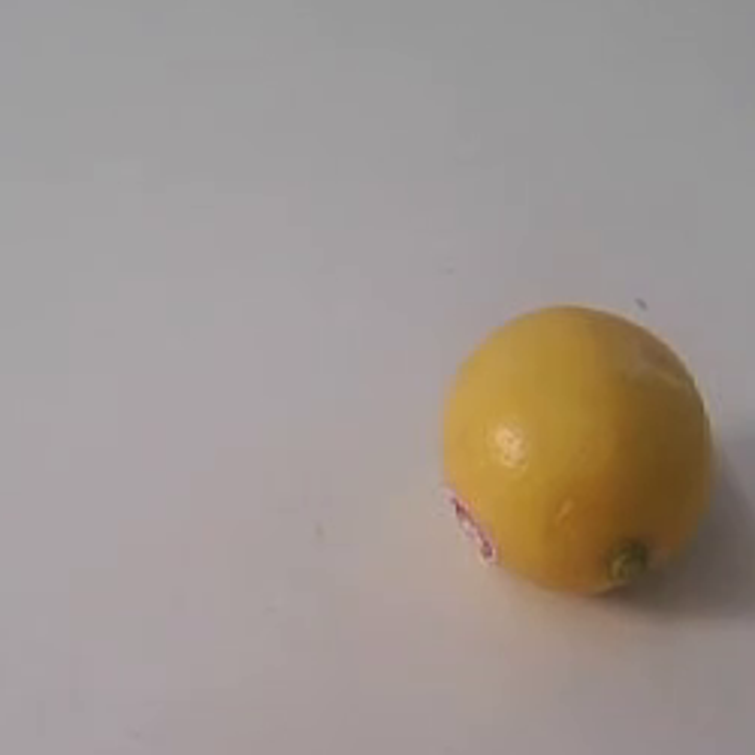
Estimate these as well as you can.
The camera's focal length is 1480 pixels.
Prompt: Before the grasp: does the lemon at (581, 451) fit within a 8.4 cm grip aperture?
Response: yes

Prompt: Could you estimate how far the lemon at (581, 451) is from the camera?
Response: 287 mm

